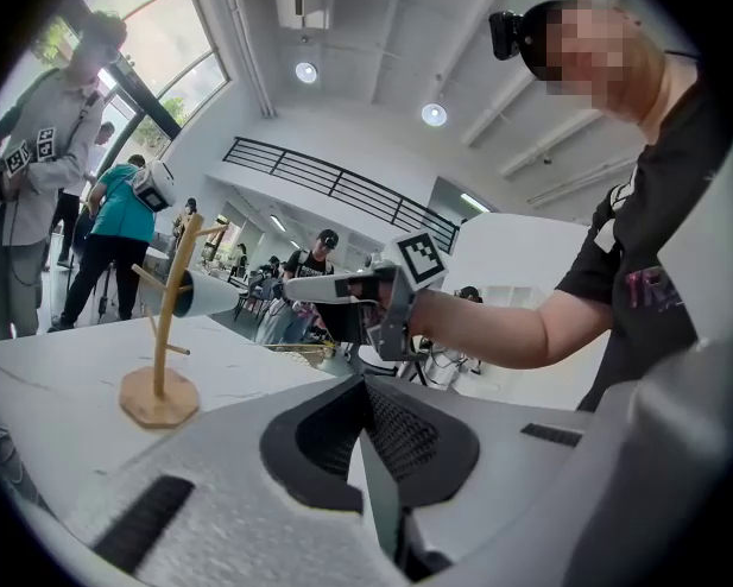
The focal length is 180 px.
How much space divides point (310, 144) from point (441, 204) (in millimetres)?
3296

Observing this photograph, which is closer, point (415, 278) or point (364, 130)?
point (415, 278)

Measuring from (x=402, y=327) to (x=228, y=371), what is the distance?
476 mm

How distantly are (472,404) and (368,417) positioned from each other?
59 millimetres

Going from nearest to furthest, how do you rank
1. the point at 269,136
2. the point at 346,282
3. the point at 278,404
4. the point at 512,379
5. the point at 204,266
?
the point at 278,404, the point at 346,282, the point at 512,379, the point at 269,136, the point at 204,266

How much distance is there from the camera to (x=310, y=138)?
10.388ft

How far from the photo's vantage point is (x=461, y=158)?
137.88 inches

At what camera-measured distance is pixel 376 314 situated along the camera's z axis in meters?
0.207

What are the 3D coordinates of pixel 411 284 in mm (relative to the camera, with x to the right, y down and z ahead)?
(48, -9, 187)

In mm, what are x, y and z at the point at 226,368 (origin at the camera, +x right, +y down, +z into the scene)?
(-372, 205, 388)

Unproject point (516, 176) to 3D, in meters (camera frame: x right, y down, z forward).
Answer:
(4.212, -3.237, 3.609)

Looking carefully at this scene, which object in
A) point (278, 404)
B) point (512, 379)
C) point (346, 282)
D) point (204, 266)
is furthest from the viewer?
point (204, 266)

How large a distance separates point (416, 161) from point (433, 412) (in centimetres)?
471.3

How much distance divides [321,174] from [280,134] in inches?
61.20

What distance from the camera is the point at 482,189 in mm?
3651

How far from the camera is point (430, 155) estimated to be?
11.346 feet

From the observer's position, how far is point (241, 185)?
120.55 inches

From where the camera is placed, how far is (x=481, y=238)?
2.863m

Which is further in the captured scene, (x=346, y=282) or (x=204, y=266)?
(x=204, y=266)

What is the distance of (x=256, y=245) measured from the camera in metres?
4.825

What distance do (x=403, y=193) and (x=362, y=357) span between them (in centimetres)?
334.6

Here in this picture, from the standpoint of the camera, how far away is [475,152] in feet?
11.427

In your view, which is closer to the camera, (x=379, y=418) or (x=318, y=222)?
(x=379, y=418)
